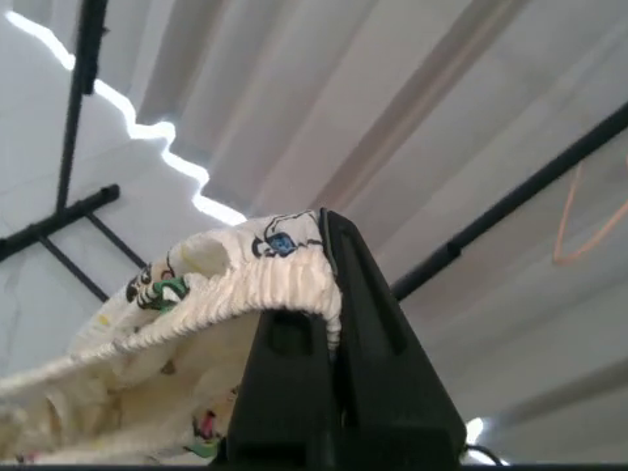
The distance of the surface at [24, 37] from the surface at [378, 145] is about 1.28 meters.
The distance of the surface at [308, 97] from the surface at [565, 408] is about 1.02 meters.
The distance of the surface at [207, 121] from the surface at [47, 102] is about 0.55 meters.
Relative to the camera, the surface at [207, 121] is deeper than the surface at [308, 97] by 0.18 meters.
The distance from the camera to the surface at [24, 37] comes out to 1.35 meters.
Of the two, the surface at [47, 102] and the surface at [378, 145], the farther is the surface at [47, 102].
